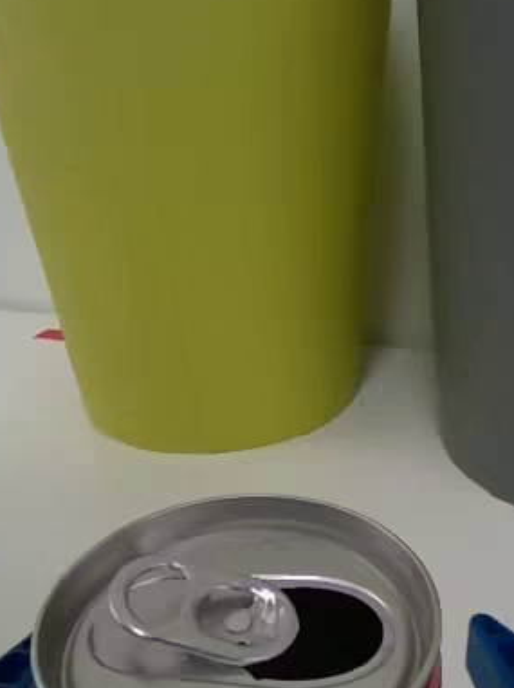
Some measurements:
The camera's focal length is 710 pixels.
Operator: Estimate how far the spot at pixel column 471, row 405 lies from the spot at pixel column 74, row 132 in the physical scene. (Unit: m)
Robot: The distance is about 0.194 meters.
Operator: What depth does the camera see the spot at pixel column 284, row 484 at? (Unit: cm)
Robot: It's roughly 31.9 centimeters from the lens.
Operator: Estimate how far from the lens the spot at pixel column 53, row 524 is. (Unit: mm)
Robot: That's 300 millimeters.
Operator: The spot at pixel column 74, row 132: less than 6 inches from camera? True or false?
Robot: False.
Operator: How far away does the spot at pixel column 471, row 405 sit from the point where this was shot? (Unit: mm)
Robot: 295 millimeters.
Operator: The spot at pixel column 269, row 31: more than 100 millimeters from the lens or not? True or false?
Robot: True.
